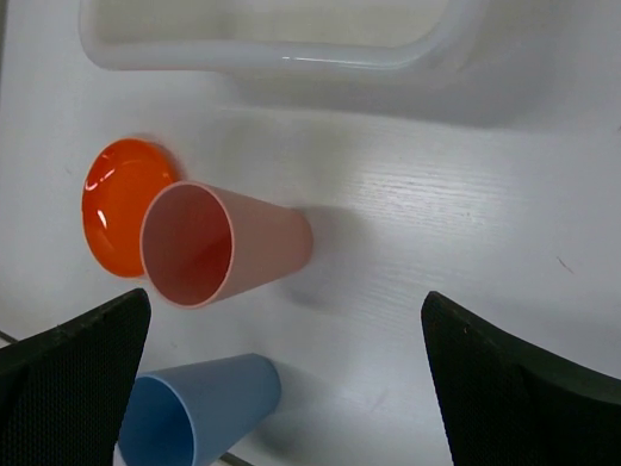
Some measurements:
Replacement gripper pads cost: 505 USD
Question: Along the camera's viewing axis, how much farther is the point at column 347, row 391 than the point at column 117, row 346?
Answer: About 0.273 m

Question: How far does the camera sit from the plastic bin at column 268, row 55?
Answer: About 0.281 m

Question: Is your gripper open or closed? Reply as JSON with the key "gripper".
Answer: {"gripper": "open"}

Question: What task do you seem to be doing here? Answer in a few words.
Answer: Probably picking up or tidying tableware

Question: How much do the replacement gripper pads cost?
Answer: The replacement gripper pads cost 505 USD.

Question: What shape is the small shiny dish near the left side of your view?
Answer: Round

Question: Distance between the plastic bin at column 268, row 55 and the orange plate at column 111, row 200 please
Answer: About 0.327 m

Question: How far away does the orange plate at column 111, row 200 sit from the point where this was shot?
Answer: About 0.528 m

